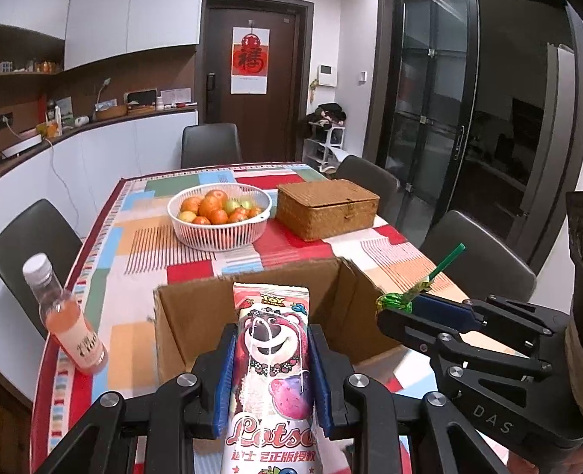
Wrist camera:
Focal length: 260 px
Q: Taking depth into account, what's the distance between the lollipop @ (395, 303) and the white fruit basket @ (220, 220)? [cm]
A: My estimate is 46.0 cm.
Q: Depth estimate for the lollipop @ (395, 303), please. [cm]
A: Approximately 14.6 cm.
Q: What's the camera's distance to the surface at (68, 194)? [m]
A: Close to 1.143 m.
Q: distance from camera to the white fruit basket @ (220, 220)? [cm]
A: That's 54.6 cm.
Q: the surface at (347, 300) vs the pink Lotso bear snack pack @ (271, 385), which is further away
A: It would be the surface at (347, 300).
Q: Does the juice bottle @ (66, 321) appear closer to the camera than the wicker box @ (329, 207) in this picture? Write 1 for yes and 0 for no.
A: 1
